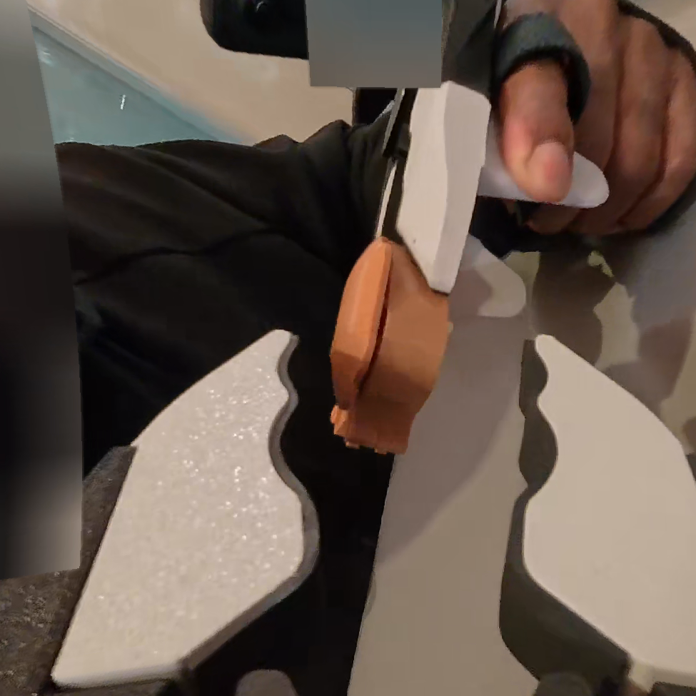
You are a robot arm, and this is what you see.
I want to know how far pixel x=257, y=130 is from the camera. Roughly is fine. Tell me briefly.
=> Depth: 2.93 m.
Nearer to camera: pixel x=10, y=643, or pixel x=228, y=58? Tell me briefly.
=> Pixel x=10, y=643.
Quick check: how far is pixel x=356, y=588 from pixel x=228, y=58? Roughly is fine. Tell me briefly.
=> roughly 3.29 m
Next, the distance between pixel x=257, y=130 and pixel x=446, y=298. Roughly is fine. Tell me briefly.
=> roughly 3.00 m
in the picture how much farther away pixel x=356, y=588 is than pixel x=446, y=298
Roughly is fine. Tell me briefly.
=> Something like 0.17 m.
